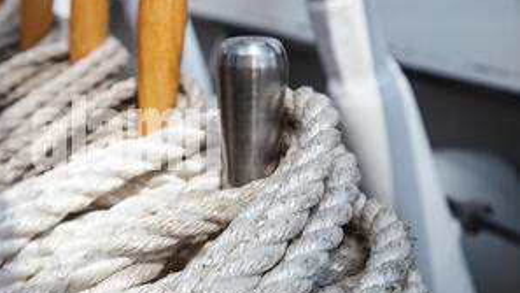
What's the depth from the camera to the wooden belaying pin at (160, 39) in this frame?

Close to 88 cm.

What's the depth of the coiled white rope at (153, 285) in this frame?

Close to 77 cm.

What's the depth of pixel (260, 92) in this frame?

Close to 75 cm.

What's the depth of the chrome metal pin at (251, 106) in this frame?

Close to 76 cm.

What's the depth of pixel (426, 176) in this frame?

Close to 113 cm.

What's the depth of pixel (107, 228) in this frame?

Close to 80 cm.

